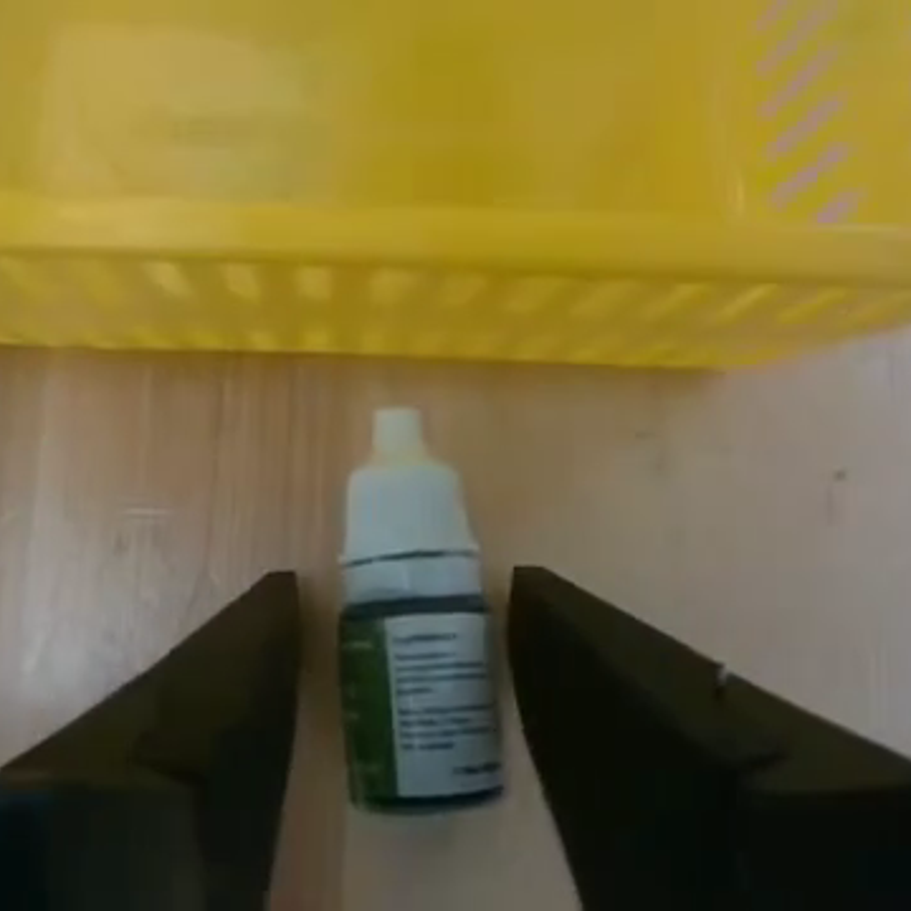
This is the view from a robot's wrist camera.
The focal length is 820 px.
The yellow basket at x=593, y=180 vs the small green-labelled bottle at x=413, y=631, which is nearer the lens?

The small green-labelled bottle is nearer the lens.

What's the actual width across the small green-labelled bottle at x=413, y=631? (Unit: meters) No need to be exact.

It measures about 0.02 meters.

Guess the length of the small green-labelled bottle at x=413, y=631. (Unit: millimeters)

52 millimeters or so.

